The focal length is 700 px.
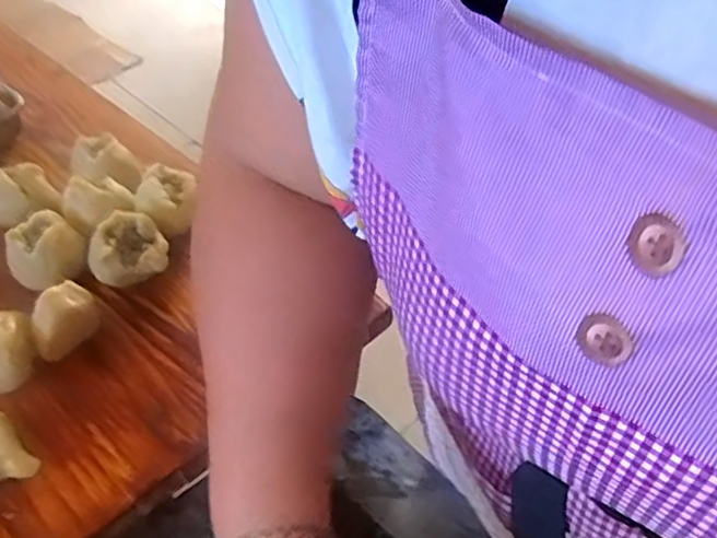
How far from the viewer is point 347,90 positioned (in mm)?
273

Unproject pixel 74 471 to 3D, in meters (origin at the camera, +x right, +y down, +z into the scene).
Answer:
(-0.230, 0.165, 0.577)

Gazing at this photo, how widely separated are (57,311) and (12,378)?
0.068 meters

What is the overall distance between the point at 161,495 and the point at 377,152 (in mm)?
418

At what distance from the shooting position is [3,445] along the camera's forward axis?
0.562m

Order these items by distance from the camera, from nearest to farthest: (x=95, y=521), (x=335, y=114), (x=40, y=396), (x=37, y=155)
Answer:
1. (x=335, y=114)
2. (x=95, y=521)
3. (x=40, y=396)
4. (x=37, y=155)

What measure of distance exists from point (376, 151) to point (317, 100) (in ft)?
0.123

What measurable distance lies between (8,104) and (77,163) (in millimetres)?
224

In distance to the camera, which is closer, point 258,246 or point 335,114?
point 335,114

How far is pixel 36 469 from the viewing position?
0.579m

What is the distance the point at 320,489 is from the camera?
35.8 cm

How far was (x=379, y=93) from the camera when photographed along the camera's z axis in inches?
10.09

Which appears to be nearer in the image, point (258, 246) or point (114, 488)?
point (258, 246)

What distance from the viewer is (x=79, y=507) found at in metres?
0.557

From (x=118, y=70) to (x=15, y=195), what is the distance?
204.2cm

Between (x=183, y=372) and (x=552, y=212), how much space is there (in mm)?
508

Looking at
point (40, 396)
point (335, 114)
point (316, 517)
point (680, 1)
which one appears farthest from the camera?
point (40, 396)

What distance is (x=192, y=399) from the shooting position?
64.1 centimetres

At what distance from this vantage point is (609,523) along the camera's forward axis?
0.350 m

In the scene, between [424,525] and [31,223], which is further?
[31,223]

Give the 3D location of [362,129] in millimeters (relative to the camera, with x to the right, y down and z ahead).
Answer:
(2, -55, 276)

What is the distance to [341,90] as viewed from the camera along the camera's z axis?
27.5cm

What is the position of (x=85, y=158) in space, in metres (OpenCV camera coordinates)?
(-0.299, -0.122, 0.780)
